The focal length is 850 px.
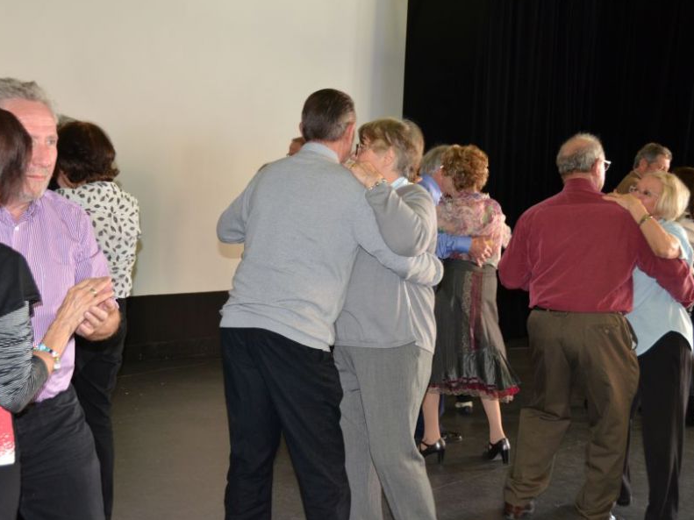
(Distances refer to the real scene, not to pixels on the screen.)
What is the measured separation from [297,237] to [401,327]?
54 centimetres

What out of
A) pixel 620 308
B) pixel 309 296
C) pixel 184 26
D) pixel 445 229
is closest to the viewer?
pixel 309 296

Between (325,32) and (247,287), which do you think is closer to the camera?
(247,287)

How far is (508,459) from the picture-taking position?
4.54 meters

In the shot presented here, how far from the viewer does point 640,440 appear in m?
5.07

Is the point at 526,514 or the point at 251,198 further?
the point at 526,514

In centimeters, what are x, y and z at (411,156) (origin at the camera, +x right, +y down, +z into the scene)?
(23, -36, 301)

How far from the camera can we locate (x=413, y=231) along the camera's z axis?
2627mm

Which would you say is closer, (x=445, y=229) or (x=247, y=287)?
(x=247, y=287)

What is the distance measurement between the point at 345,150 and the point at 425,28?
235 inches

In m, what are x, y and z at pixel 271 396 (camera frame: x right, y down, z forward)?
(-0.23, 0.41, 2.56)

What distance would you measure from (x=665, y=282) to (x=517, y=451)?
957 millimetres

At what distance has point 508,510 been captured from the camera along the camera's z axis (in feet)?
12.1

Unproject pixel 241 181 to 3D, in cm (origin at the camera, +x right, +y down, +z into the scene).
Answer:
(-88, -66, 716)

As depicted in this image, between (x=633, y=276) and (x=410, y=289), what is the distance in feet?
3.65

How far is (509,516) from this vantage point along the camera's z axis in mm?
3684

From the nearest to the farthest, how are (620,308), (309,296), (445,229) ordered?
(309,296)
(620,308)
(445,229)

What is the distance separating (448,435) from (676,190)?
2.08 metres

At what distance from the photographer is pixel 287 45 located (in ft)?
24.0

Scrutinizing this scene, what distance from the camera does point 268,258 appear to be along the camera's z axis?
255 cm

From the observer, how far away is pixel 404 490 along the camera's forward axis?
284 cm

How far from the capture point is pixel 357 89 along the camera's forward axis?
7974 millimetres

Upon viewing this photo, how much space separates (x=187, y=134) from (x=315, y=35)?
63.6 inches
